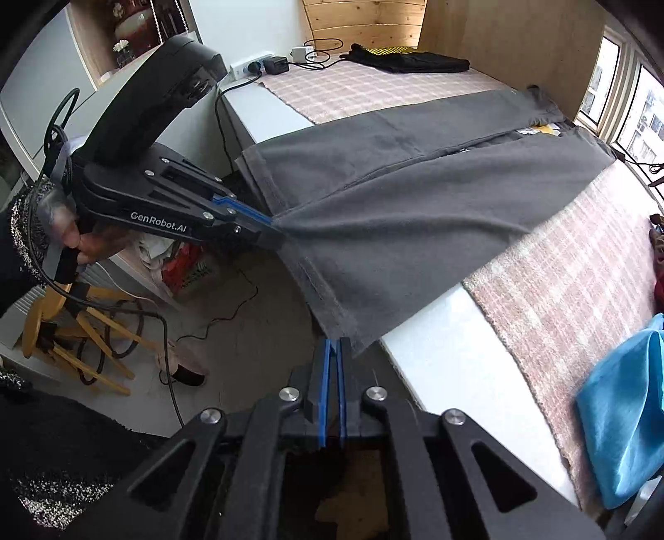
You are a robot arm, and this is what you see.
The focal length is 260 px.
At what distance from the camera does pixel 400,413 appear? I need it in meters. Number only.
Answer:
0.067
Could you check if pixel 329,240 is closer to the camera than 0.33 m? True or false?
Answer:
True
the camera and pixel 148,332 more than 0.7 m apart? True or false?
Answer:
True
Is the distance from the camera to pixel 218,312 smaller than the distance from the camera to pixel 194,398? True or false?
Answer:
False
So how far away from us is pixel 343,192 in this picture? I need it in meters. Number only.
Answer:
0.192
Camera distance of pixel 255,217? I need it in meters. Number only.
Answer:
0.176
Tell me how far it is between pixel 343,192 and pixel 329,240. I need it in meters. Number only.
Answer:
0.042
